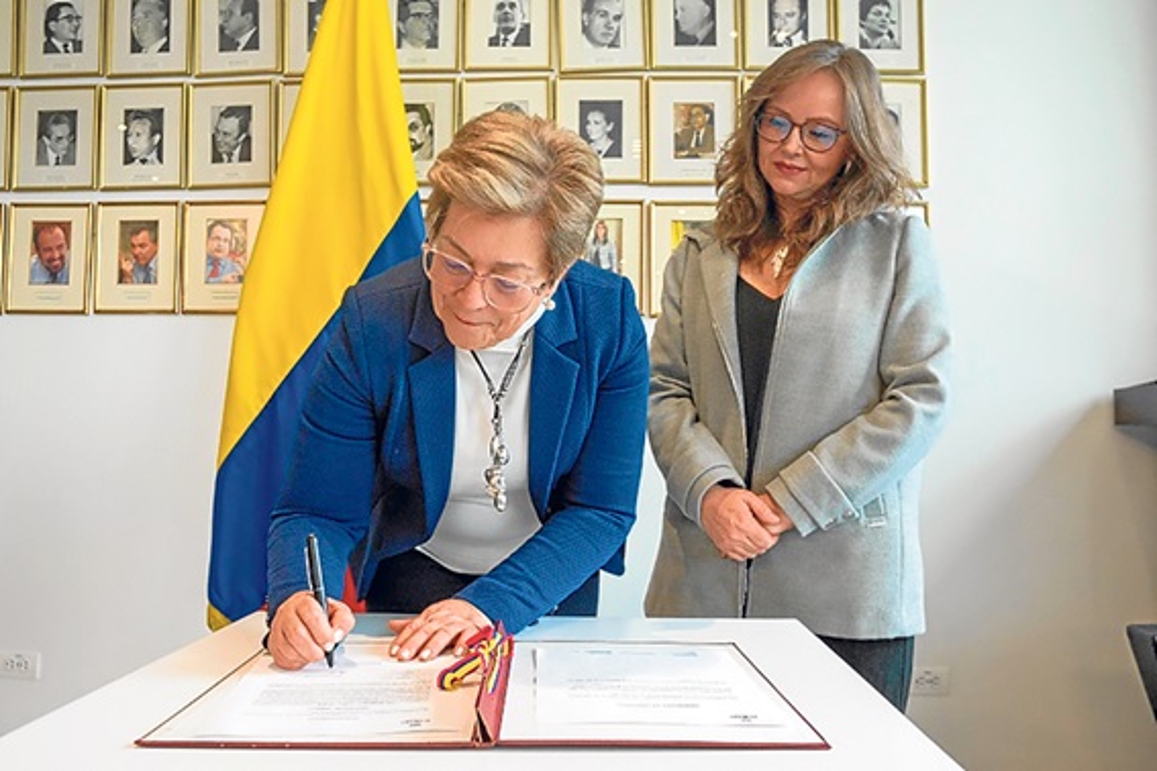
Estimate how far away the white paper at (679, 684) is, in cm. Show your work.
Endpoints: (534, 704), (792, 708)
Real span ≈ 22.9 cm
Apparent span = √((792 − 534)² + (708 − 704)²) = 258 px
Focal length ≈ 1010 px
Distance from the camera = focal length × real span / apparent span = 1010 × 22.9 / 258 = 89.6 cm
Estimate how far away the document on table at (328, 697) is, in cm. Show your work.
Endpoints: (136, 742), (477, 742)
Real span ≈ 28.2 cm
Apparent span = 477 − 136 = 341 px
Distance from the camera = focal length × real span / apparent span = 1010 × 28.2 / 341 = 83.5 cm
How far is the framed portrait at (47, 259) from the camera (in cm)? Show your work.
Endpoints: (47, 203), (47, 313)
Real span ≈ 31.3 cm
Apparent span = 313 − 203 = 110 px
Distance from the camera = focal length × real span / apparent span = 1010 × 31.3 / 110 = 287.4 cm
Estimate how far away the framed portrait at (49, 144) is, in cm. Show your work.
Endpoints: (53, 87), (53, 190)
Real span ≈ 29.2 cm
Apparent span = 190 − 87 = 103 px
Distance from the camera = focal length × real span / apparent span = 1010 × 29.2 / 103 = 286.3 cm
